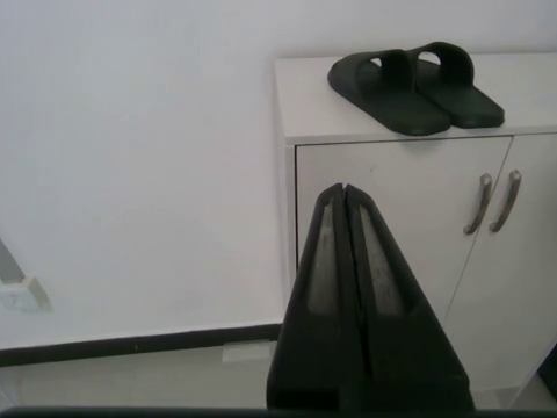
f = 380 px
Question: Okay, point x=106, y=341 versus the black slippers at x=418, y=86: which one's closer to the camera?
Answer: black slippers at x=418, y=86

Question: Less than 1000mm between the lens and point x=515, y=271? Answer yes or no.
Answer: yes

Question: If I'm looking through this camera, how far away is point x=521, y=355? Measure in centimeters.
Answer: 61.5

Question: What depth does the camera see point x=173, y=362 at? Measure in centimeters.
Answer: 86.9

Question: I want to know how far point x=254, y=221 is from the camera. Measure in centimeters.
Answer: 69.5

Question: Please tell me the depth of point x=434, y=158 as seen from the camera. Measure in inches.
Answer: 13.8

